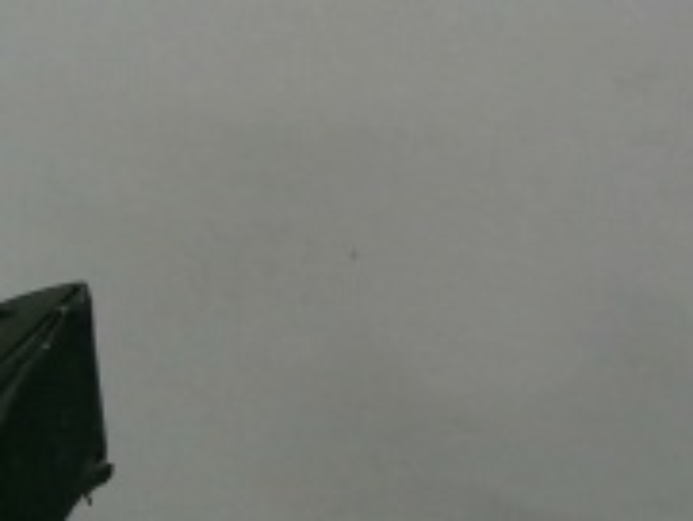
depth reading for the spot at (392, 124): 7in
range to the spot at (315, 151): 7in
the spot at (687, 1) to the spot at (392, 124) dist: 3in
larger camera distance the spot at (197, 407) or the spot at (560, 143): the spot at (560, 143)
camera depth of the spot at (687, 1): 8in
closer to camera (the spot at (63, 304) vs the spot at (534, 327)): the spot at (63, 304)
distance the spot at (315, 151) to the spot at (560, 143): 2in
